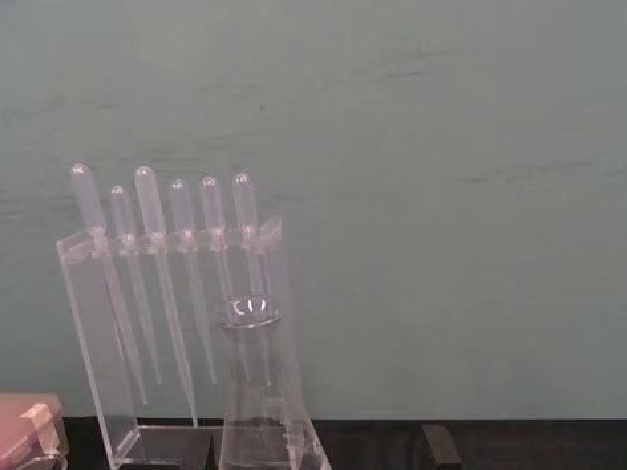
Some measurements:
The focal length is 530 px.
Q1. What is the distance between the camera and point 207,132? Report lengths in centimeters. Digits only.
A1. 66.8

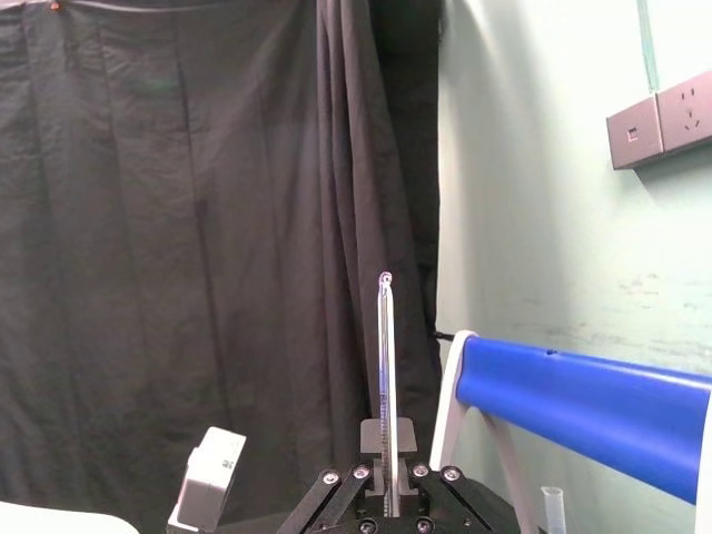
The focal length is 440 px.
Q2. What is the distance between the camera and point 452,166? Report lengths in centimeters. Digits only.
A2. 125.5

